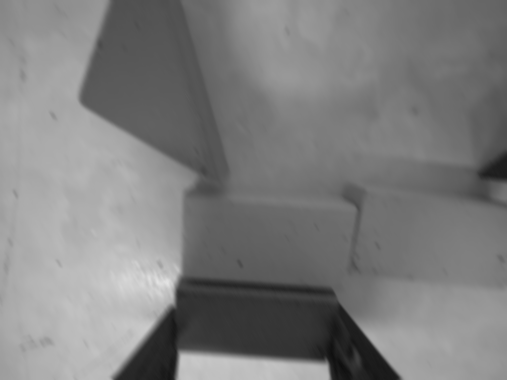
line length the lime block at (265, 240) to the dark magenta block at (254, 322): 3.1 cm
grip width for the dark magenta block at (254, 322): 2.8 cm
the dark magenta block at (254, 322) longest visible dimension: 6.0 cm
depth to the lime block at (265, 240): 7.8 cm
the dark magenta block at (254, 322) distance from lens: 8.4 cm
